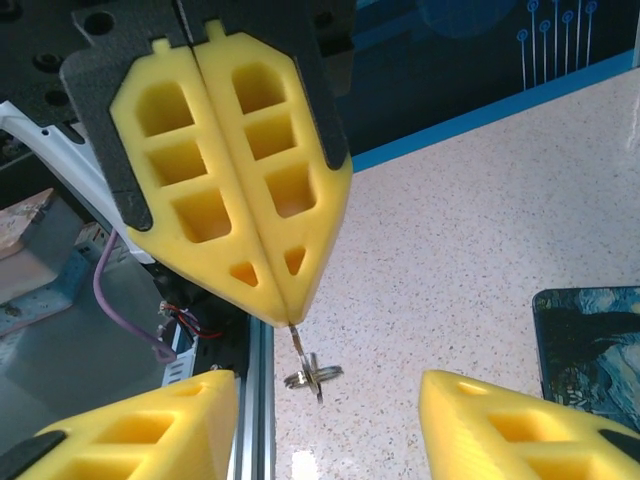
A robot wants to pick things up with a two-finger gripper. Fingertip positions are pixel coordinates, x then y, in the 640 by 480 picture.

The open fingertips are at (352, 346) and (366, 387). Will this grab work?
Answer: No

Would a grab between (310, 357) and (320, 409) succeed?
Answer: Yes

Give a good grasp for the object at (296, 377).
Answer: [[312, 356], [313, 411]]

